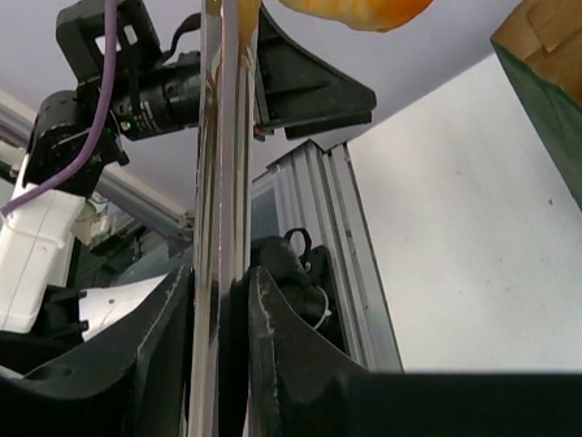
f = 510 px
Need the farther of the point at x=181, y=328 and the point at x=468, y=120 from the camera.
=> The point at x=468, y=120.
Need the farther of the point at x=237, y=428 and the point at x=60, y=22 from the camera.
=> The point at x=60, y=22.
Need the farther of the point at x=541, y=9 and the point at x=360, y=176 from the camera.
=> The point at x=360, y=176.
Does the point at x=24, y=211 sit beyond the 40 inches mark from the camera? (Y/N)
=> N.
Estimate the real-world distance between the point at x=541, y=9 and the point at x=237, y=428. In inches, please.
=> 14.2 inches.
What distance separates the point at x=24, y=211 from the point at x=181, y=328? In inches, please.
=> 14.9 inches.
